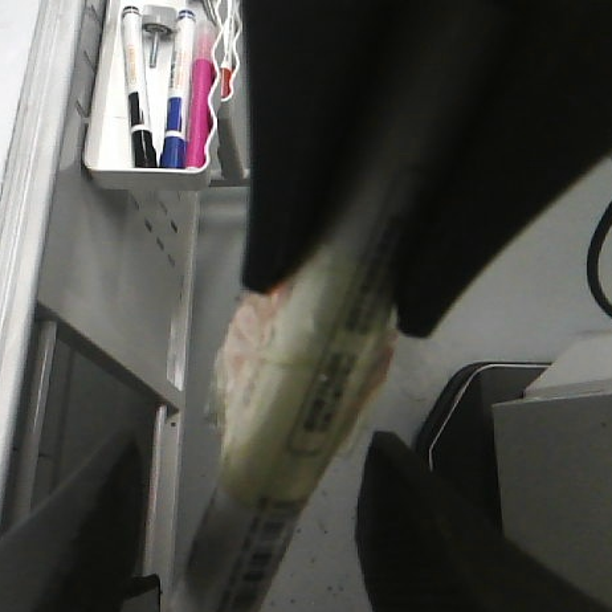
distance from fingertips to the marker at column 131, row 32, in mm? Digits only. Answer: 442
